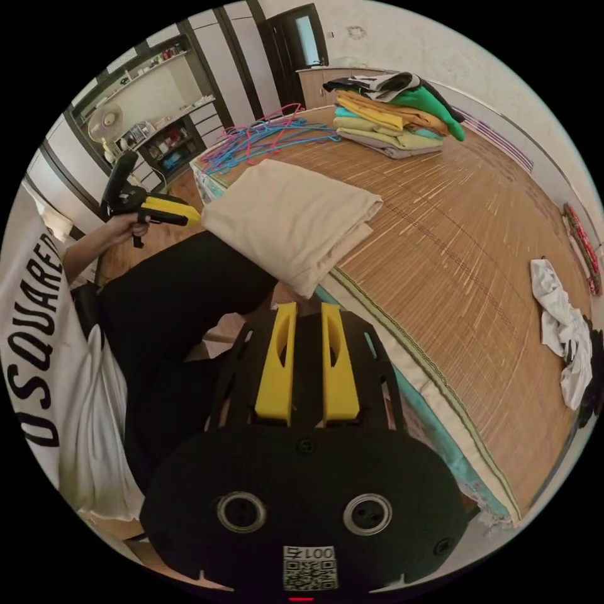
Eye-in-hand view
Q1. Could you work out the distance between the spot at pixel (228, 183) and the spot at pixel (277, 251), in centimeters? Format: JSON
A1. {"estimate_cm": 40.0}

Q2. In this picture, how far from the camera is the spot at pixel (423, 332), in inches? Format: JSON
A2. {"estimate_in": 9.1}

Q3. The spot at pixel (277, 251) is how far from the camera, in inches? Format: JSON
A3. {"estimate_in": 10.6}

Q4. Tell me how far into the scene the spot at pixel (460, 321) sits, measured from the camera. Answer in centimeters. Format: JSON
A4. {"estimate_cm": 22.6}

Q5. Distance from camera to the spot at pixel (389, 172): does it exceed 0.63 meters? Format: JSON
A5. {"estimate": false}

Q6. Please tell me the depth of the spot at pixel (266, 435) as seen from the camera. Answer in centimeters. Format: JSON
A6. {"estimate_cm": 4.7}

